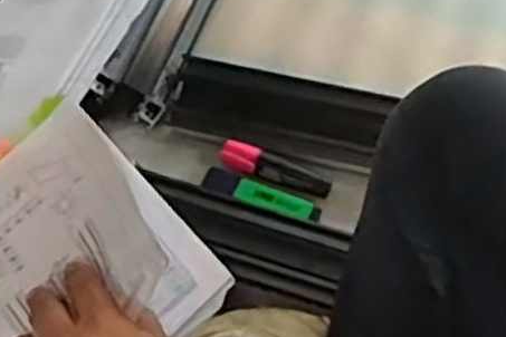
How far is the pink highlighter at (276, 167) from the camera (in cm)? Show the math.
Endpoints: (220, 150), (332, 185)
Real size ≈ 11.3 cm
Size in pixels = √((332 − 220)² + (185 − 150)²) = 117 px
Focal length ≈ 830 px
Depth = focal length × real size / size in pixels = 830 × 11.3 / 117 = 80.2 cm
